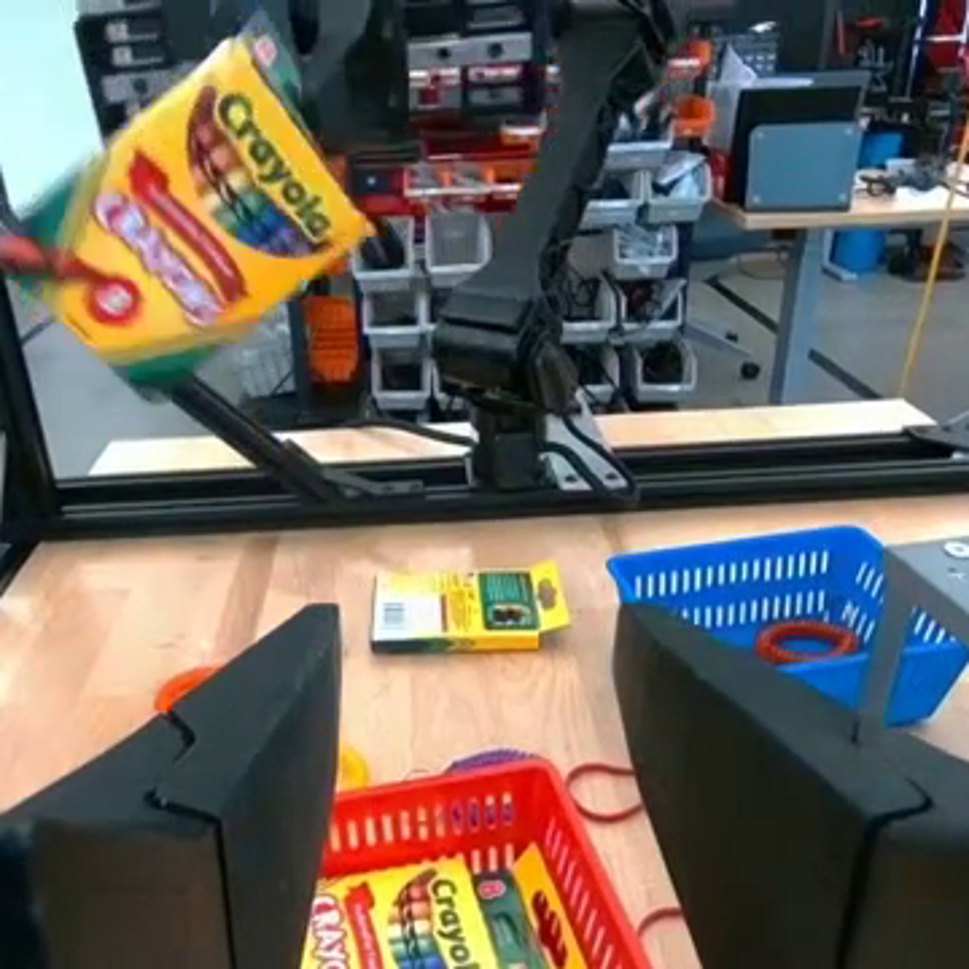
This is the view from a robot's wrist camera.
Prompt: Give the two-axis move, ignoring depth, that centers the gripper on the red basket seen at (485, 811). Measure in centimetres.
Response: right 2.7 cm; down 19.2 cm

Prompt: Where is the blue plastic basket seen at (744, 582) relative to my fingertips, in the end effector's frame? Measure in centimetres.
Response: right 19.2 cm; down 17.1 cm; forward 35.4 cm

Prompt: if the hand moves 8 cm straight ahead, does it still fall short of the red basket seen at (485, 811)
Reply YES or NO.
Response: YES

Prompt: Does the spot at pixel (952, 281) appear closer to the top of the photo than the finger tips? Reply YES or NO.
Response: YES

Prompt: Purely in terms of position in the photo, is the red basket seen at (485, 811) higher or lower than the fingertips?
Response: lower

